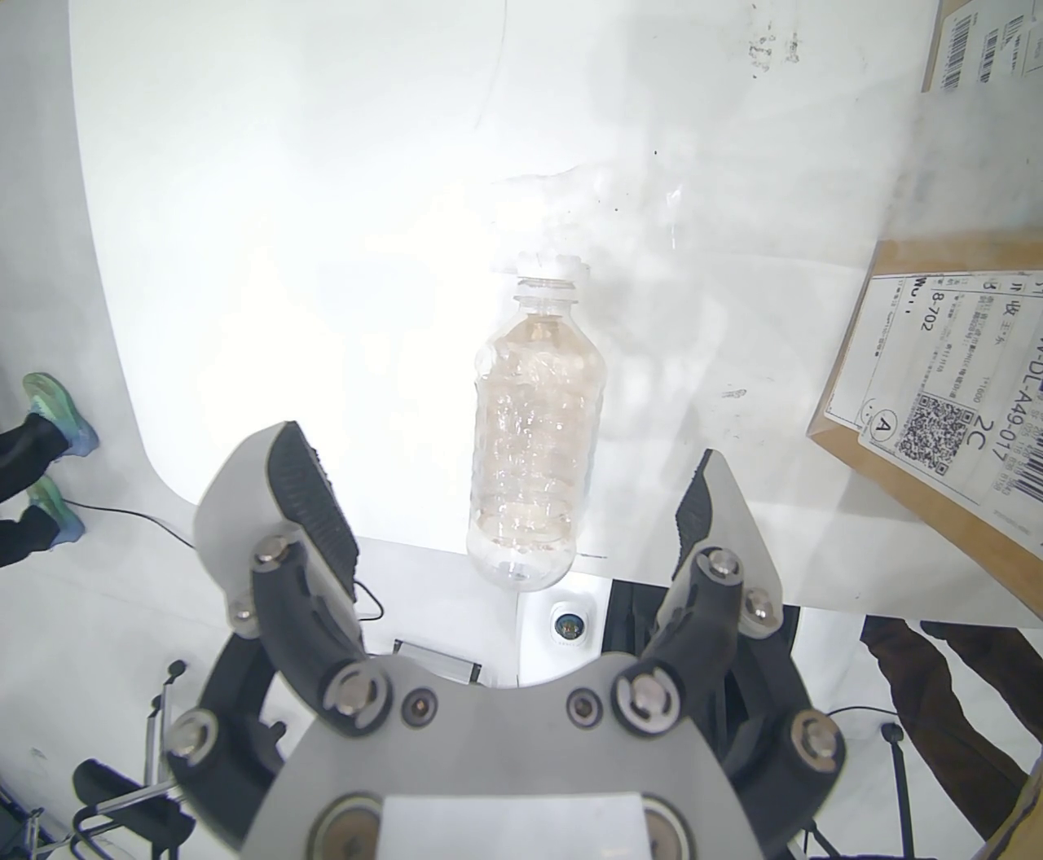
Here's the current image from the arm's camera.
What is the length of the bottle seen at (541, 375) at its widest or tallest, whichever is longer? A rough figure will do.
~17 cm.
